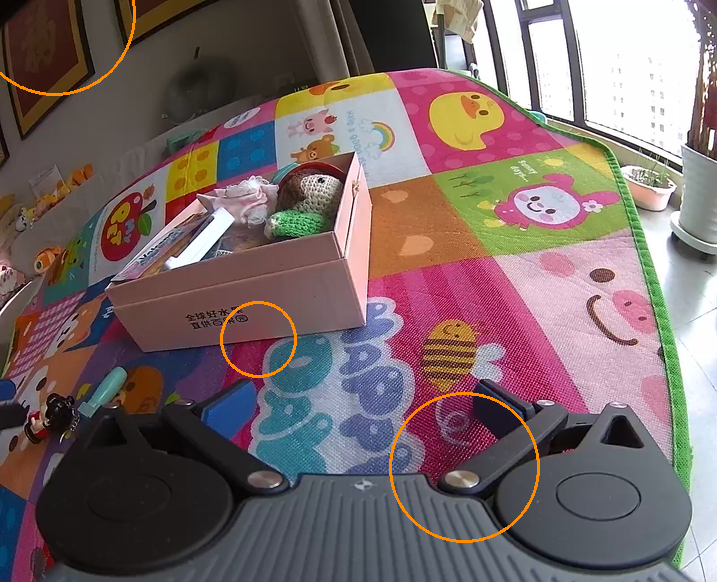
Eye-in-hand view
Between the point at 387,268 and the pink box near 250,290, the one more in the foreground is the pink box near 250,290.
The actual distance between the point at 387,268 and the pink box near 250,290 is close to 4.3 inches.
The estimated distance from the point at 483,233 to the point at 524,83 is 128.7 inches.
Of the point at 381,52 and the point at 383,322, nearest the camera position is the point at 383,322.
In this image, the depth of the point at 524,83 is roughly 94.3 inches.
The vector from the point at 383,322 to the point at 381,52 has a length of 37.3 inches.
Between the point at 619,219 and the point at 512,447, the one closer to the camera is the point at 512,447.
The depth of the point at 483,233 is 10.8 inches.
